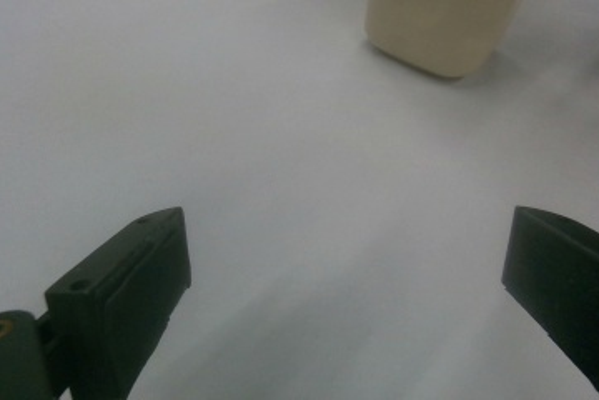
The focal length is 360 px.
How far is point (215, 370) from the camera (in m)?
0.122
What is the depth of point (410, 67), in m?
0.237
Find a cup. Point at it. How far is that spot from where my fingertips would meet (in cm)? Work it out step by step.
Where the fingertips would meet: at (342, 224), depth ≈ 11.4 cm
Cup: at (443, 34), depth ≈ 20.4 cm
Forward = object depth − fingertip depth = 20.4 − 11.4 = 9.0 cm
Right of the fingertips ≈ 6.6 cm
Down from the fingertips ≈ -10.2 cm
Distance = √(forward² + right² + down²) = √(9.0² + 6.6² + (-10.2)²) = 15.1 cm
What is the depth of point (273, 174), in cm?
17.4
